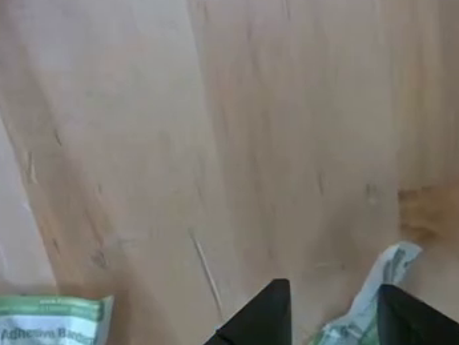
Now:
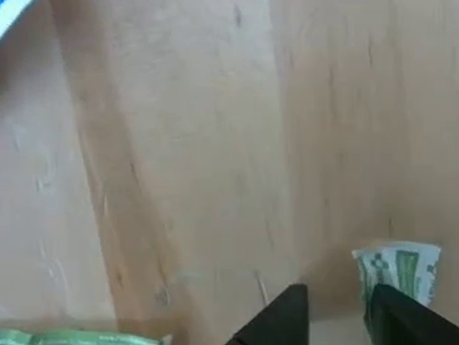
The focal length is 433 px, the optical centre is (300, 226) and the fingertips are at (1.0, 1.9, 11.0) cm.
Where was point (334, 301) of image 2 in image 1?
[269, 256]
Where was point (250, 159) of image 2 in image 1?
[174, 118]
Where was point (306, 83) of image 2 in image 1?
[224, 38]
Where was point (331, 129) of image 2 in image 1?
[254, 83]
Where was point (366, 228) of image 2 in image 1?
[297, 181]
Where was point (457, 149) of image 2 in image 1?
[381, 104]
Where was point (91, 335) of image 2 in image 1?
[32, 299]
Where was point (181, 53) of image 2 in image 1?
[92, 12]
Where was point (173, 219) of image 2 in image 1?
[102, 181]
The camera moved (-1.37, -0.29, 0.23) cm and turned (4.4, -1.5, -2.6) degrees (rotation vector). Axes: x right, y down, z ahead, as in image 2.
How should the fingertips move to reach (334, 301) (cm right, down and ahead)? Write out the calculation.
Match in image 1: (269, 256)
Lens distortion: small
Corrected for the turn = (269, 256) rotated by (-4.4, 1.5, 2.6) degrees = (278, 288)
Parallax in x = 278 - 334 = -56 px
Pixels from centre = 278 - 300 = -22 px
Depth = (focal length · move right - pixels from centre · move ahead) / parallax = (433 · (-1.37) - (-22) · 0.23) / (-56) = (-593.21 - (-5.06)) / (-56) = -588.15 / (-56) = 10.5 cm
Right of the camera = (x - centre x) · depth / focal length = (334 - 300) · 10.5 / 433 = 0.8 cm
Down from the camera = (y - centre y) · depth / focal length = (301 - 226) · 10.5 / 433 = 1.8 cm
From the fingertips = (right, down, depth) - fingertips = (0.8, 1.8, 10.5) - (1.0, 1.9, 11.0) = (-0.2, -0.1, -0.5) cm
Between the fingers? yes
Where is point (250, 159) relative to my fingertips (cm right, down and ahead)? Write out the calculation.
Match in image 1: (174, 118)
Lens distortion: small
Corrected for the turn = (174, 118) rotated by (-4.4, 1.5, 2.6) degrees = (192, 148)
Parallax in x = 192 - 250 = -58 px
Pixels from centre = 192 - 300 = -108 px
Depth = (focal length · move right - pixels from centre · move ahead) / parallax = (433 · (-1.37) - (-108) · 0.23) / (-58) = (-593.21 - (-24.84)) / (-58) = -568.37 / (-58) = 9.8 cm
Right of the camera = (x - centre x) · depth / focal length = (250 - 300) · 9.8 / 433 = -1.1 cm
Down from the camera = (y - centre y) · depth / focal length = (159 - 226) · 9.8 / 433 = -1.5 cm
From the fingertips = (right, down, depth) - fingertips = (-1.1, -1.5, 9.8) - (1.0, 1.9, 11.0) = (-2.1, -3.4, -1.2) cm
Between the fingers? no
